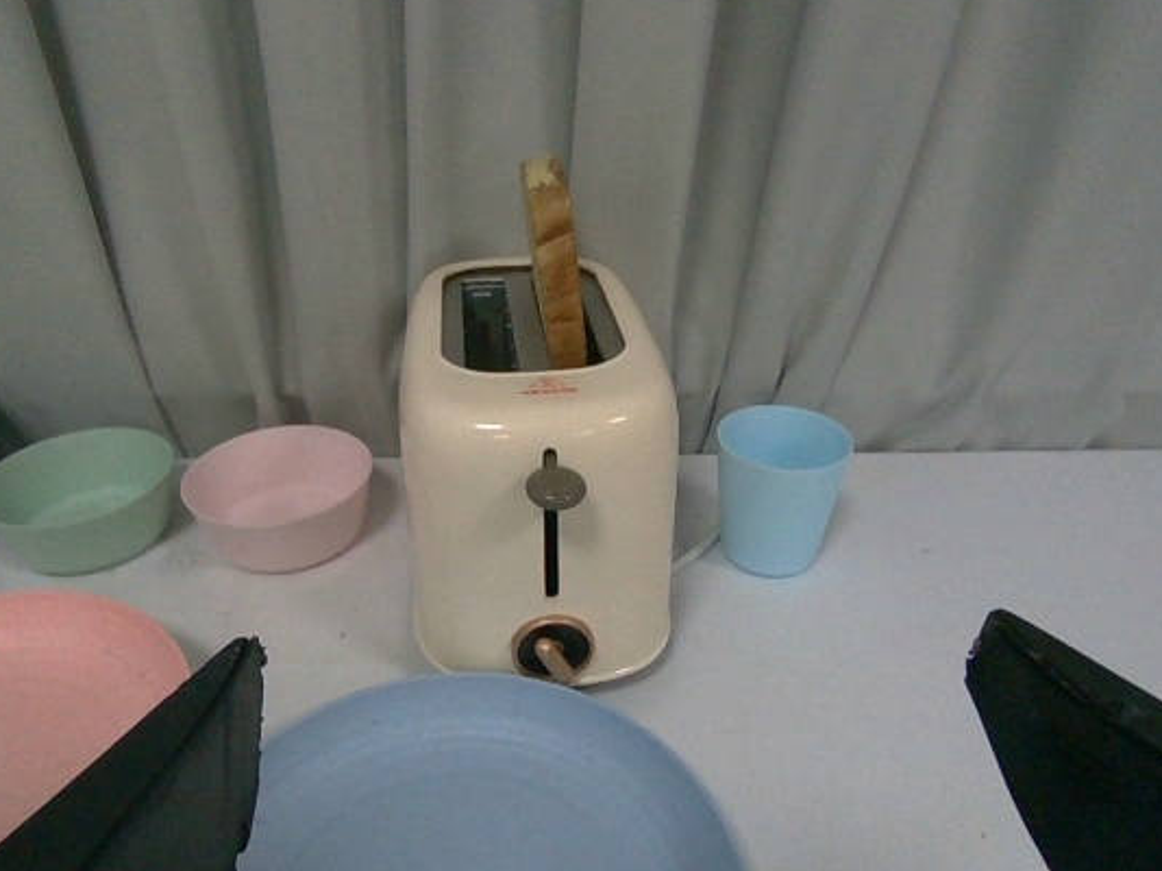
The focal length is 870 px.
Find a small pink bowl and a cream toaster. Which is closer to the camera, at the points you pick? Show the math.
Small pink bowl: at (277, 497), depth: about 59.0 cm
Cream toaster: at (538, 464), depth: about 36.3 cm
Compare the depths: 36.3 < 59.0
Closer to the camera: cream toaster
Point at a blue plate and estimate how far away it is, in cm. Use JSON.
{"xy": [490, 817], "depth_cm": 37.1}
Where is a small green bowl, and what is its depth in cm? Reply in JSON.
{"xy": [48, 493], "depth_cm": 58.0}
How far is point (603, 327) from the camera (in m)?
0.437
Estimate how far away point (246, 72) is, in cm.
48.4
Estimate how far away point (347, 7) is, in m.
0.452
